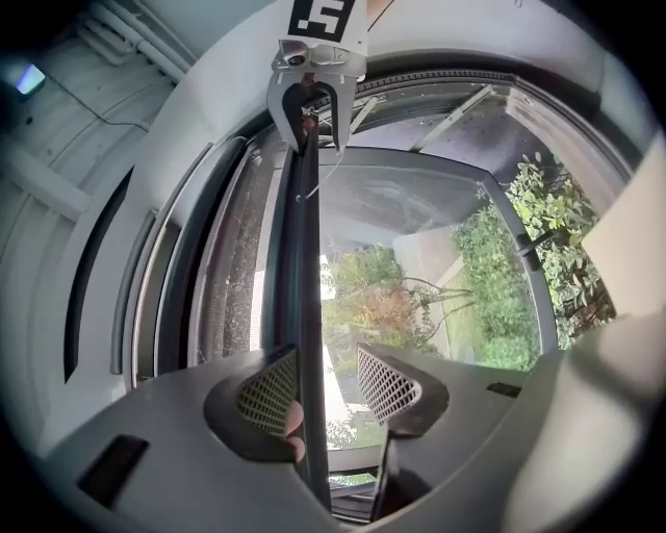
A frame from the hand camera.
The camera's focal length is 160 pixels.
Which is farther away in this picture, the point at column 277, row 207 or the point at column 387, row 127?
The point at column 387, row 127.

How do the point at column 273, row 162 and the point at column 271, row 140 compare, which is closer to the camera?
The point at column 271, row 140.

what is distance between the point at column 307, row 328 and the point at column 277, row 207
Around 11.3 centimeters.

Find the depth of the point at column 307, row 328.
Around 10.6 centimeters.

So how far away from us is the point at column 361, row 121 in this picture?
Around 31.5 centimeters.

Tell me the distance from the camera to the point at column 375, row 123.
Around 32.9 centimeters.

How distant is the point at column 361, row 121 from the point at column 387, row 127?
Around 8.1 centimeters.

